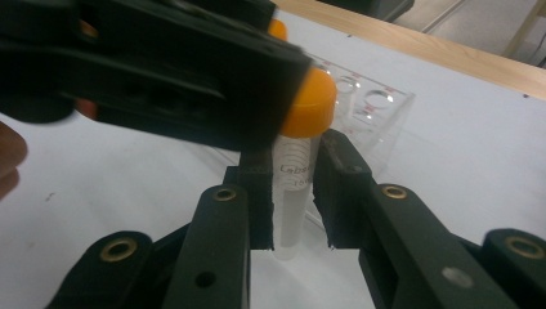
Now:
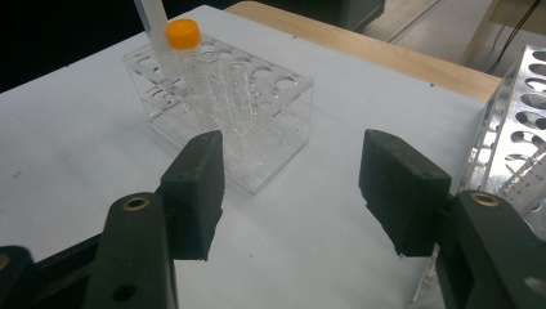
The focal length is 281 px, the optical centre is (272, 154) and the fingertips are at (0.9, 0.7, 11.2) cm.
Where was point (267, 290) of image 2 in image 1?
out of view
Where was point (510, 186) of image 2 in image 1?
out of view
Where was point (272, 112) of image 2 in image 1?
[372, 141]
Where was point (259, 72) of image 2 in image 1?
[341, 84]
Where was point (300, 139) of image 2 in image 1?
[378, 164]
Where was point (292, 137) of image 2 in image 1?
[376, 164]
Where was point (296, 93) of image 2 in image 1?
[394, 114]
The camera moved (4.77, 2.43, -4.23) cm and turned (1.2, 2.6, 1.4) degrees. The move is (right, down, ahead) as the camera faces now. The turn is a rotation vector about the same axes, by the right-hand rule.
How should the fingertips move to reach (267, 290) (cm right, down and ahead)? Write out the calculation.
In image 1: out of view, so can't triangulate
Depth by eye ≈ 18.8 cm
Right of the camera = (x - centre x) × depth / focal length = (267 - 272) × 18.8 / 281 = -0.3 cm
Down from the camera = (y - centre y) × depth / focal length = (290 - 154) × 18.8 / 281 = 9.1 cm
From the fingertips = (right, down, depth) - fingertips = (-0.3, 9.1, 18.8) - (0.9, 0.7, 11.2) = (-1.2, 8.4, 7.6) cm
Between the fingers? no
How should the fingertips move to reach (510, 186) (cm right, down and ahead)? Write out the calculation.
In image 1: out of view, so can't triangulate
Depth by eye ≈ 14.6 cm
Right of the camera = (x - centre x) × depth / focal length = (510 - 272) × 14.6 / 281 = 12.4 cm
Down from the camera = (y - centre y) × depth / focal length = (186 - 154) × 14.6 / 281 = 1.7 cm
From the fingertips = (right, down, depth) - fingertips = (12.4, 1.7, 14.6) - (0.9, 0.7, 11.2) = (11.5, 1.0, 3.4) cm
Between the fingers? no
